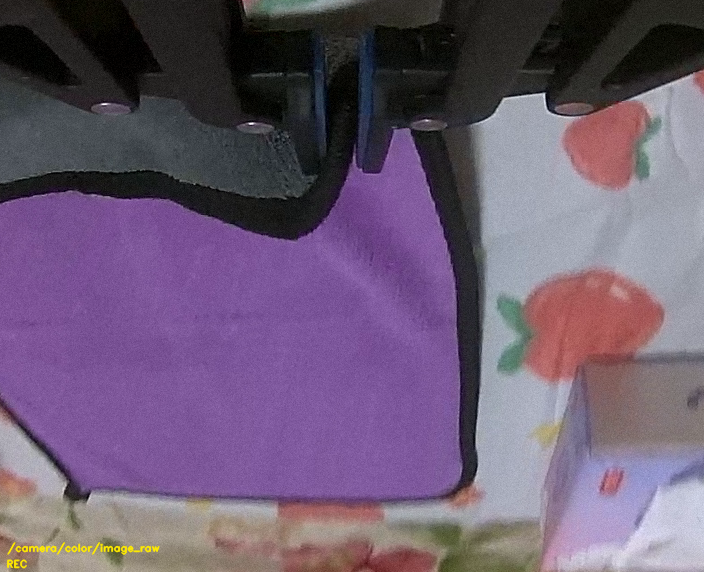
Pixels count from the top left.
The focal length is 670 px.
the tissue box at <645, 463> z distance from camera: 10.7 in.
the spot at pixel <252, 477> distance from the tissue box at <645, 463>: 9.8 in.
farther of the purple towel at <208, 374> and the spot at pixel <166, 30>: The purple towel at <208, 374>.
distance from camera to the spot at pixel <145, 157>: 7.9 in.
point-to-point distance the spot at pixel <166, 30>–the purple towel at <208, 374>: 11.0 in.
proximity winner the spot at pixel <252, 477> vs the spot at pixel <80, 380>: The spot at pixel <80, 380>.
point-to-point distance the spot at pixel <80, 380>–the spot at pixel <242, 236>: 6.2 in.
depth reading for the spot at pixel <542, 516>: 15.4 in.
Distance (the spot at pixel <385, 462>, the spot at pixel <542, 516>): 4.3 in.
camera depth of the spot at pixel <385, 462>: 15.2 in.
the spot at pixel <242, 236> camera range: 10.4 in.
